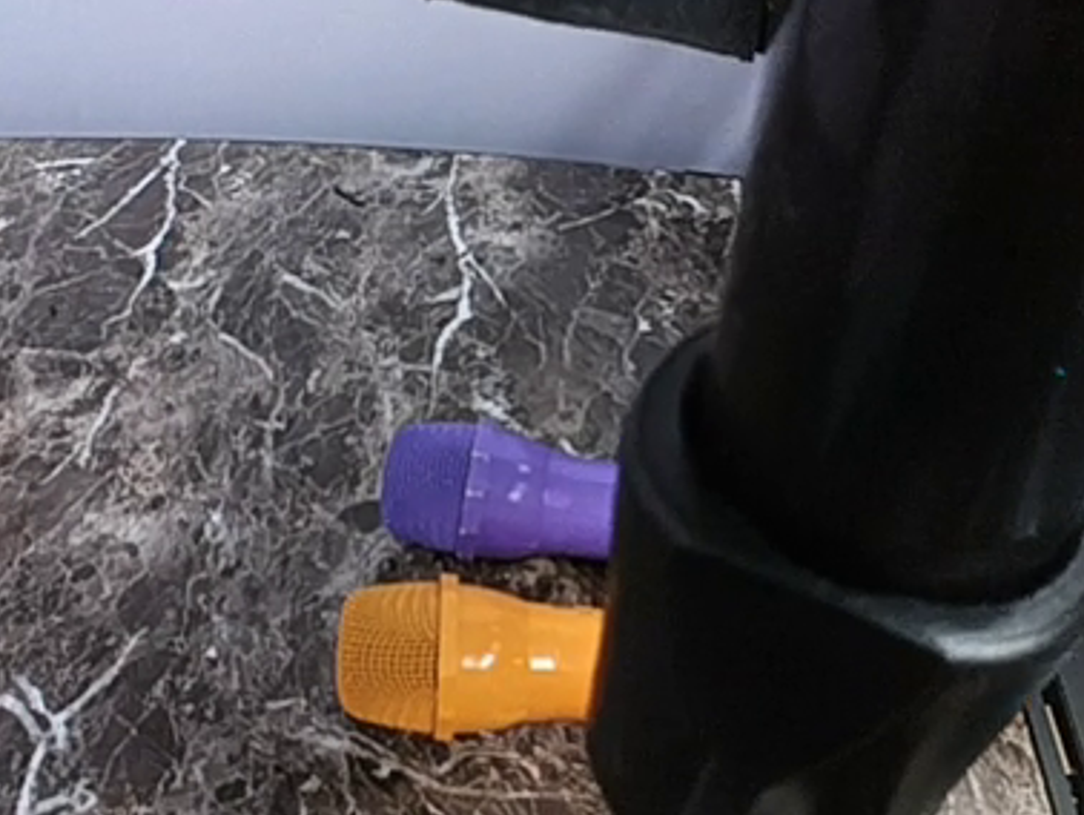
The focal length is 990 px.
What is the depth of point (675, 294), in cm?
48.7
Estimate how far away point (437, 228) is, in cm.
50.6
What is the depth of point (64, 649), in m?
0.293
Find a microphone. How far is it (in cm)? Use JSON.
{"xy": [443, 661], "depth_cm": 26.4}
